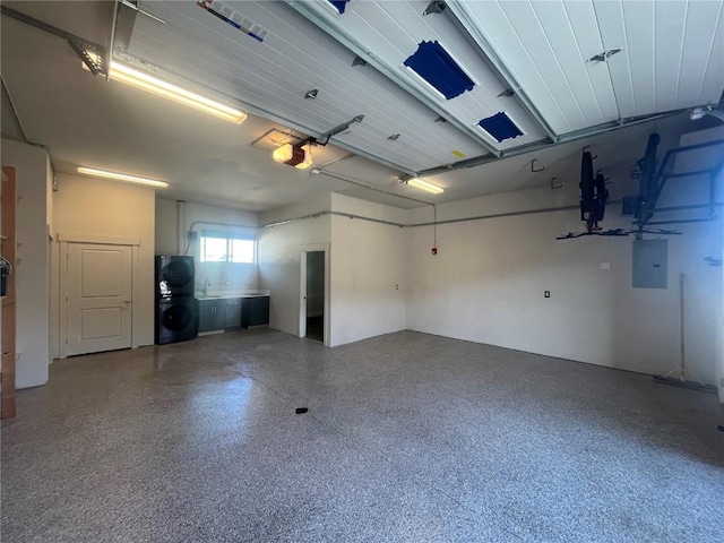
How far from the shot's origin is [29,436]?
2568 millimetres

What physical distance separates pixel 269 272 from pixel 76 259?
3.55m

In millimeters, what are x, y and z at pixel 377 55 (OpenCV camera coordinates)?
(105, -1478, 2004)

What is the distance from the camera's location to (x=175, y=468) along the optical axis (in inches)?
86.0

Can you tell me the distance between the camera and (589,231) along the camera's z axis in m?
4.57

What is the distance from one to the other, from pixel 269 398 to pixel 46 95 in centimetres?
364

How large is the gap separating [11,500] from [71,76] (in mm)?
3096

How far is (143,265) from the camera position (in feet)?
18.2

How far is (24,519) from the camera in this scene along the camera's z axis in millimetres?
1733

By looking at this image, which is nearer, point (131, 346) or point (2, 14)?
point (2, 14)

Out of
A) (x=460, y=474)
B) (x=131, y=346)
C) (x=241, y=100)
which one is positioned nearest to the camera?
(x=460, y=474)

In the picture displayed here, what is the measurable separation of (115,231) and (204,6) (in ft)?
16.9

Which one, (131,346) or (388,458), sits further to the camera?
(131,346)

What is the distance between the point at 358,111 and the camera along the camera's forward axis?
9.00 ft

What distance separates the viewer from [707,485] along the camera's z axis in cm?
208

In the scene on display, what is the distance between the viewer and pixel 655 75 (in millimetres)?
2197

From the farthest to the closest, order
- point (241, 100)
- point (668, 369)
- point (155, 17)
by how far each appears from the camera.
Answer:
point (668, 369) → point (241, 100) → point (155, 17)

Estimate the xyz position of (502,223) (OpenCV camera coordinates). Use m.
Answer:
(2.77, -0.95, 5.74)

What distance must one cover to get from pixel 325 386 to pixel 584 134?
4147 mm

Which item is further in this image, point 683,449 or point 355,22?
point 683,449

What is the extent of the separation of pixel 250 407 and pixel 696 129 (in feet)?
19.5

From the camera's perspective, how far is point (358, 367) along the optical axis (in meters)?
4.57

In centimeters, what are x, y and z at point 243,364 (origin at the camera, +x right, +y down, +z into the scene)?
(-187, 148, 463)
